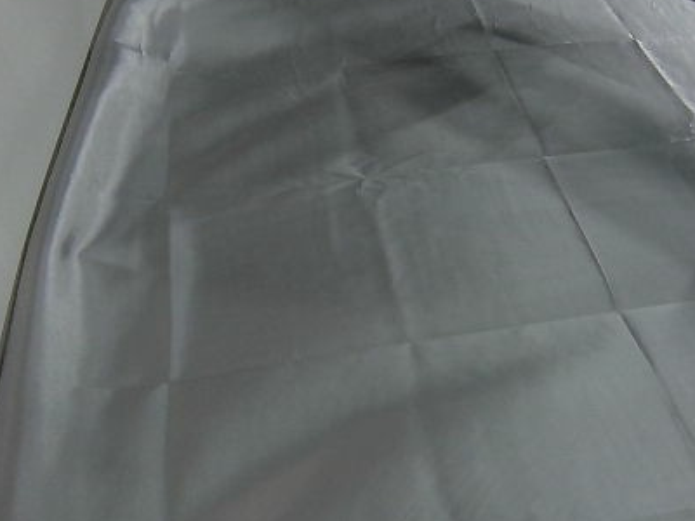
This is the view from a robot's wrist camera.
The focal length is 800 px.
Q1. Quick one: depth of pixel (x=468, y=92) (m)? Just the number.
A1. 0.880

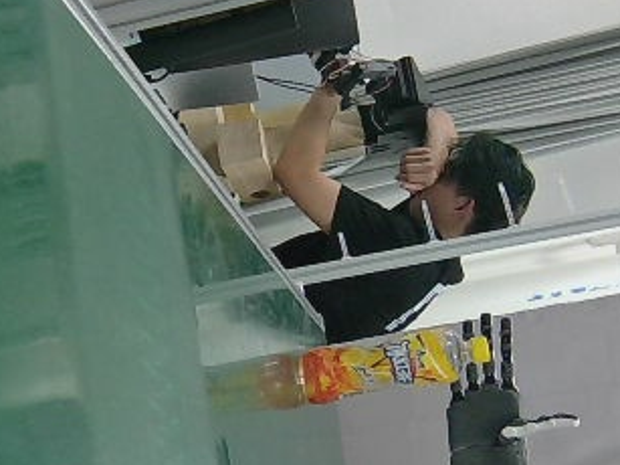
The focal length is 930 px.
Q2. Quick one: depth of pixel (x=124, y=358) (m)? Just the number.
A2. 0.411

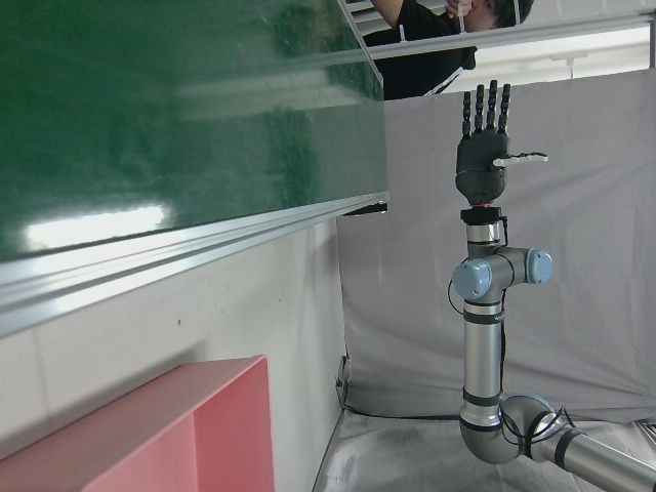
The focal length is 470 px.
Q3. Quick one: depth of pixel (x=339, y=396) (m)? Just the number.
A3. 1.436

